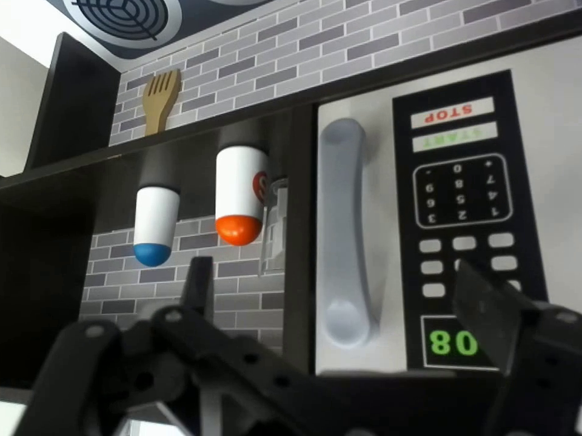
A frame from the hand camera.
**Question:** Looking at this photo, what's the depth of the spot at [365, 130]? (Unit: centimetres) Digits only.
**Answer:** 21.5

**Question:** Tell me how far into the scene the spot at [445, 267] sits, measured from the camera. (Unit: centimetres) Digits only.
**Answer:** 18.0

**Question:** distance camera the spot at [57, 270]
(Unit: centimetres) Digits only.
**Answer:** 42.0

